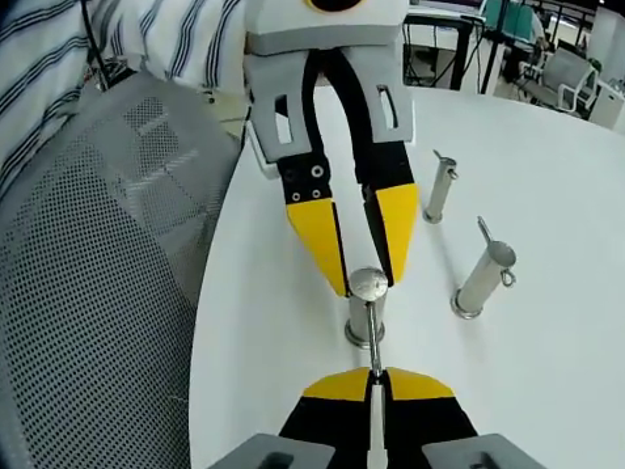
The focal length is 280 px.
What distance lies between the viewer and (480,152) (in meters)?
0.310

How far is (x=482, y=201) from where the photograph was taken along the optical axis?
9.77 inches

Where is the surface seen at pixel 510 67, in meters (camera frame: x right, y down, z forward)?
(1.914, -1.794, 1.934)

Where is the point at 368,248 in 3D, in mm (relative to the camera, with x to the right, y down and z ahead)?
(46, 11, 223)

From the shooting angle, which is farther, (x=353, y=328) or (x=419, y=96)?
(x=419, y=96)

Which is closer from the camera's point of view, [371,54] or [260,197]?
[371,54]

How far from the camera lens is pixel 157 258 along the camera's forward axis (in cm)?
22.3

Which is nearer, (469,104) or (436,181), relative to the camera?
(436,181)

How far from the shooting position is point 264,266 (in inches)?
8.74

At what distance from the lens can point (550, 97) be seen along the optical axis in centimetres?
147.7

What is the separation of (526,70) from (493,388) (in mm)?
2891

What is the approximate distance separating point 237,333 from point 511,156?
0.391 metres

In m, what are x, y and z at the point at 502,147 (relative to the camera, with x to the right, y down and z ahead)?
(0.267, -0.132, 0.320)

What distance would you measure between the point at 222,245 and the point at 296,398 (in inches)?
5.77

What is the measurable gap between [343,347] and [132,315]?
168 mm

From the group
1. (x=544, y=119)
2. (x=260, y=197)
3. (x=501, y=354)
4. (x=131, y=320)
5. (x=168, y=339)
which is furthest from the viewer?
(x=544, y=119)

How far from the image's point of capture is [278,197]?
27.8 cm

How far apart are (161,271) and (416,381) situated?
0.729 feet

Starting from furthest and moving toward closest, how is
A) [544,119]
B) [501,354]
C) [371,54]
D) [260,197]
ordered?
[544,119] > [260,197] > [501,354] > [371,54]

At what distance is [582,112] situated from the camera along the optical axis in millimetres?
1748

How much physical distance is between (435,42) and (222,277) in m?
1.901

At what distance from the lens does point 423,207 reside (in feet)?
0.814

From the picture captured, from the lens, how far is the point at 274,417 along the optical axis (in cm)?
14.4
